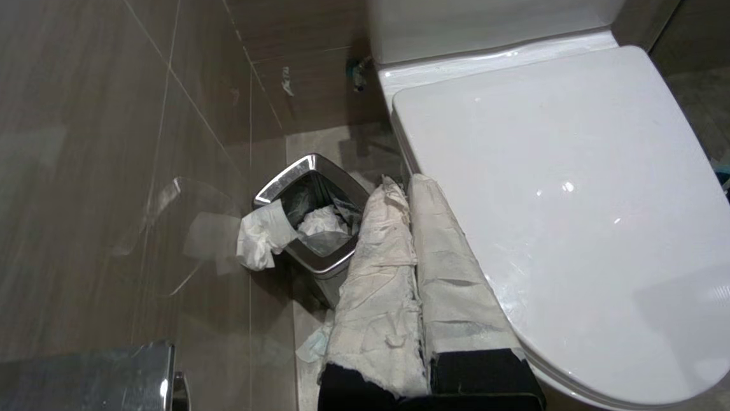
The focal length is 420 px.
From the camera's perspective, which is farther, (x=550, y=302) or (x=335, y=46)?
(x=335, y=46)

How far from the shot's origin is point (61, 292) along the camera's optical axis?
286 mm

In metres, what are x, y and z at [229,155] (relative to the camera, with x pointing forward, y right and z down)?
(0.695, -0.230, -0.084)

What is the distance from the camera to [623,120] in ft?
1.862

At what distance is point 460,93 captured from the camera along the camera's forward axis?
61.3cm

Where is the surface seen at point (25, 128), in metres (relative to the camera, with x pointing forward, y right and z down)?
(0.283, -0.235, -0.053)

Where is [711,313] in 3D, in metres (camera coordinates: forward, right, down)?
(0.449, 0.381, 0.119)

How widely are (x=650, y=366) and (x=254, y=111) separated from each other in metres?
0.808

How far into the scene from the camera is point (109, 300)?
334 mm

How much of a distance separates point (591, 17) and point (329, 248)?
22.32 inches

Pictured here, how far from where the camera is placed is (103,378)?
0.727 ft

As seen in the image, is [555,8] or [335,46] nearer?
[555,8]

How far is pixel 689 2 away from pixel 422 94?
0.689 m

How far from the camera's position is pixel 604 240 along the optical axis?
0.493 meters

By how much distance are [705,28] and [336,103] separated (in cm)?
83.9

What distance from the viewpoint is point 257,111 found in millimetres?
920

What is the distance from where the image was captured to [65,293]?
0.290m

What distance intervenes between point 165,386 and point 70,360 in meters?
0.060

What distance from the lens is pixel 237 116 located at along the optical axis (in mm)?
779

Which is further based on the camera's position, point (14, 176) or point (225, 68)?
point (225, 68)

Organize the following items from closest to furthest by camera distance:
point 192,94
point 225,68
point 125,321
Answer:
point 125,321, point 192,94, point 225,68

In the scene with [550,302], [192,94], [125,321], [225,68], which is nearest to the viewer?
[125,321]

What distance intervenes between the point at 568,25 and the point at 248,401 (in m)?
0.759
